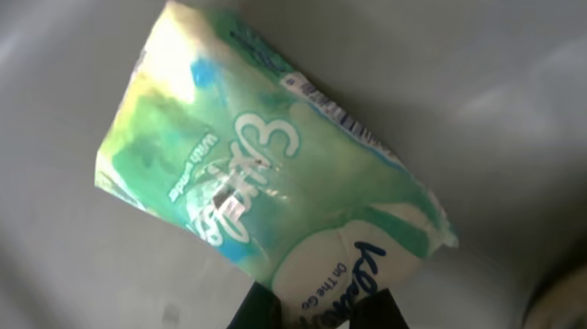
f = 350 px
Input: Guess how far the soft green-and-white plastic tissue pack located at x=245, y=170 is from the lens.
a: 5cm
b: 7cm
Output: b
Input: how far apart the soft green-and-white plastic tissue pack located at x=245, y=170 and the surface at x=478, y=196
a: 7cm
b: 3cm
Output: a
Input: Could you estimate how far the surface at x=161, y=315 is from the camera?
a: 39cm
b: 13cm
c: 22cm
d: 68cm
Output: b
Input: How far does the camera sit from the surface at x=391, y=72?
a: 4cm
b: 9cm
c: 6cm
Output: b
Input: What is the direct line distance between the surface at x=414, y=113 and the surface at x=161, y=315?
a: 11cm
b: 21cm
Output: a
